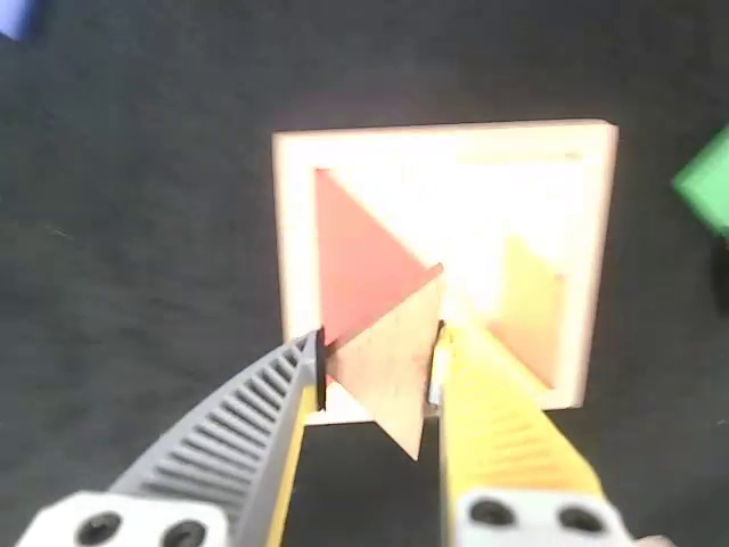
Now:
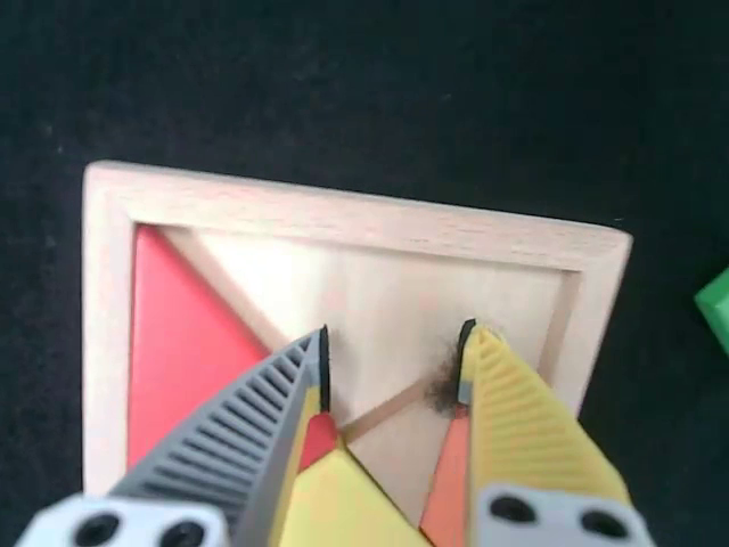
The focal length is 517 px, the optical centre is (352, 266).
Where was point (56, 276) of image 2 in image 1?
[261, 211]
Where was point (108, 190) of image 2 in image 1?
[291, 154]
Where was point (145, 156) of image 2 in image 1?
[307, 133]
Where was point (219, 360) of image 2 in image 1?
[358, 252]
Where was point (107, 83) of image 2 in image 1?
[284, 93]
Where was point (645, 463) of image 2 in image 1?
[650, 309]
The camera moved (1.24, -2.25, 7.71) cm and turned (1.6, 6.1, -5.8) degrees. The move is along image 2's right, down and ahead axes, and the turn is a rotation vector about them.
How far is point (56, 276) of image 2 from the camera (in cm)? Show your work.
Same point in image 1: (261, 211)
Lens distortion: small
Corrected for the turn = (261, 211) rotated by (-1.6, -6.1, 5.8) degrees = (209, 212)
Disparity in x = 209 − 56 = 153 px
Pixels from centre = 209 − 352 = -143 px
Depth = (focal length × move right − pixels from centre × move ahead) ÷ disparity = (517 × 1.24 − (-143) × 7.71) ÷ 153 = (641.08 − (-1102.53)) ÷ 153 = 1743.61 ÷ 153 = 11.4 cm
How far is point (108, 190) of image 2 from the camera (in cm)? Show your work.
Same point in image 1: (291, 154)
Lens distortion: small
Corrected for the turn = (291, 154) rotated by (-1.6, -6.1, 5.8) degrees = (246, 159)
Disparity in x = 246 − 108 = 138 px
Pixels from centre = 246 − 352 = -106 px
Depth = (focal length × move right − pixels from centre × move ahead) ÷ disparity = (517 × 1.24 − (-106) × 7.71) ÷ 138 = (641.08 − (-817.26)) ÷ 138 = 1458.34 ÷ 138 = 10.6 cm
